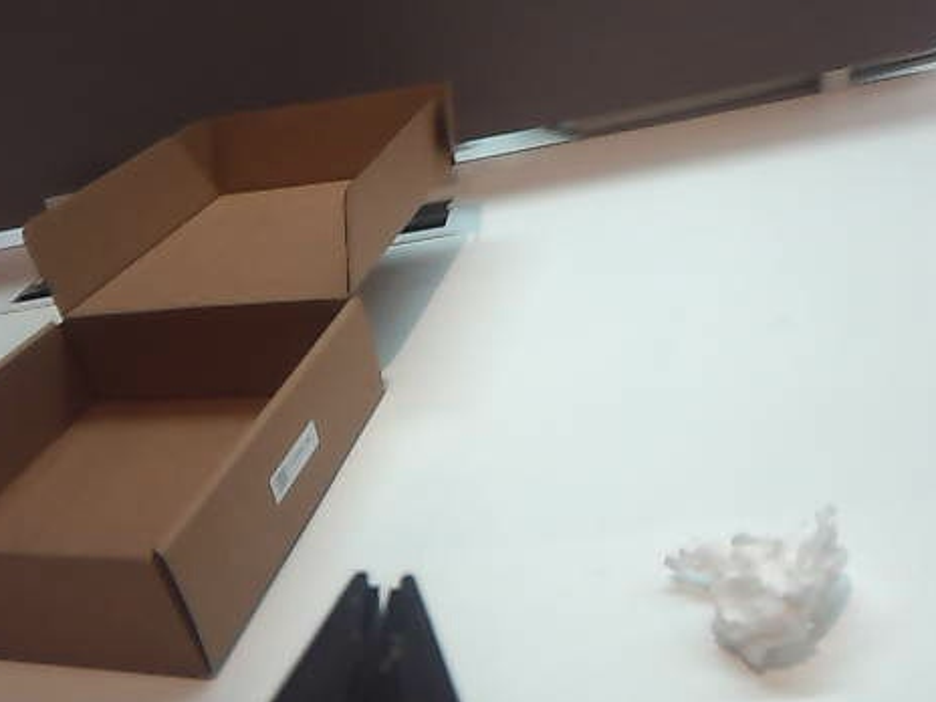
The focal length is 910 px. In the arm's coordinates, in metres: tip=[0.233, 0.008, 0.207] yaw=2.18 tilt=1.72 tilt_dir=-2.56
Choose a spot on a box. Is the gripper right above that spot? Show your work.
Box: at (160, 481)
Going straight down, the gripper lands: below the image
Gap right in the image ≈ -0.203 m
Gap up in the image ≈ 0.314 m
Image right, in the arm's axes = (cos(yaw), sin(yaw)) = (cos(2.18), sin(2.18)) = (-0.572, 0.820)
Image up, in the arm's axes = (-sin(yaw), cos(yaw)) = (-0.820, -0.572)
Move = gap right * image right + gap up * image up = -0.203 * (-0.572, 0.820) + 0.314 * (-0.820, -0.572) = (-0.141, -0.346) m
New position = tip + move = (0.233, 0.008) + (-0.141, -0.346) = (0.092, -0.338) m
Distance to move = sqrt((-0.141)^2 + (-0.346)^2) = 0.374 m
Lined up (within 0.02 m)? 0.374 >= 0.02, so no
